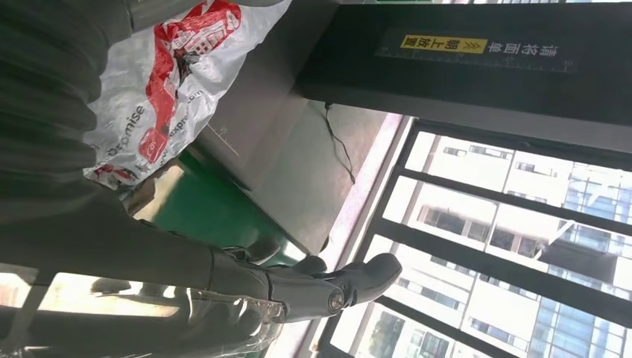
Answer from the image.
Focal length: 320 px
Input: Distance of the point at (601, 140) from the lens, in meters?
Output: 0.278 meters, roughly.
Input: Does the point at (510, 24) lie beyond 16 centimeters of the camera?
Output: Yes.
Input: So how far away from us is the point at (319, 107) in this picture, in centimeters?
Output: The camera is 53.4 centimeters from the point at (319, 107).
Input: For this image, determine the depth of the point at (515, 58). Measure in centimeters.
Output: 31.5 centimeters, roughly.
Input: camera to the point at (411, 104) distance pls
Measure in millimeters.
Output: Looks like 353 millimeters.
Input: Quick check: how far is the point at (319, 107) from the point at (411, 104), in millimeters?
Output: It comes to 210 millimeters.
